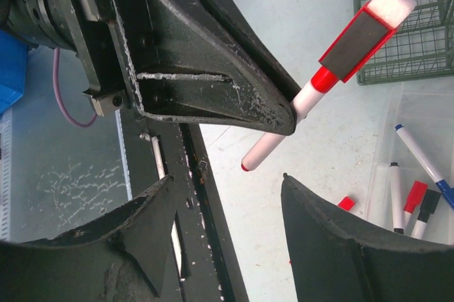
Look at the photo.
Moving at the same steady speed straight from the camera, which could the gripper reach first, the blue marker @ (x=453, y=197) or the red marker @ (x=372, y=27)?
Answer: the red marker
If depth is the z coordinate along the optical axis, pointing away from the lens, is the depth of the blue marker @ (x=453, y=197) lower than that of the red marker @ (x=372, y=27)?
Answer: no
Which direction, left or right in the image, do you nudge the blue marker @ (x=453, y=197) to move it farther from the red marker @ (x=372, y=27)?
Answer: right
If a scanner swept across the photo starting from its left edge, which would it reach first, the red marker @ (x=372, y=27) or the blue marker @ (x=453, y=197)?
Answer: the red marker
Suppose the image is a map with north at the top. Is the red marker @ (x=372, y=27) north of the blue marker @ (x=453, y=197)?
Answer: yes
